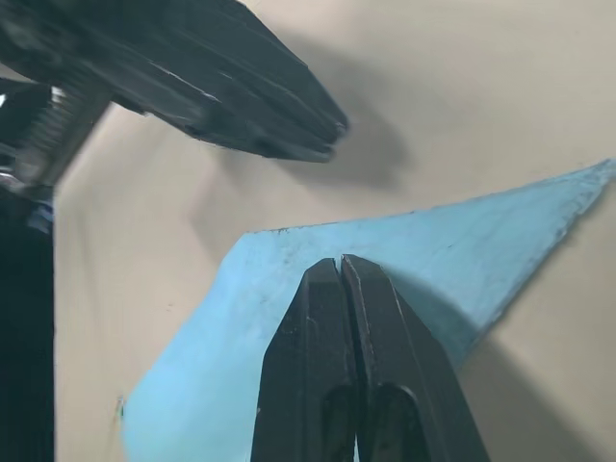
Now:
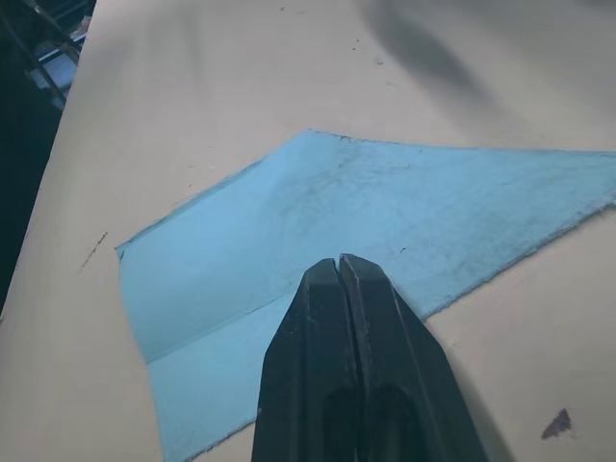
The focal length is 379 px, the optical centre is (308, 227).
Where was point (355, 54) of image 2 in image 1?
hidden
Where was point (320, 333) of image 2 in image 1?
on the gripper
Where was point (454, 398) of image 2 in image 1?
on the gripper
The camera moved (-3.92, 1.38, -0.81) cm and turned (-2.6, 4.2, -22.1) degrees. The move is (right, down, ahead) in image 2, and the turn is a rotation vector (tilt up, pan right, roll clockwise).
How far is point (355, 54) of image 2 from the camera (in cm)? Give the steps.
Match in image 1: hidden, so can't triangulate
Estimated depth ≈ 16.4 cm
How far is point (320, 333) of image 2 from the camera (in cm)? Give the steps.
Match in image 1: it moves with the camera, so can't triangulate
Estimated depth ≈ 6.6 cm
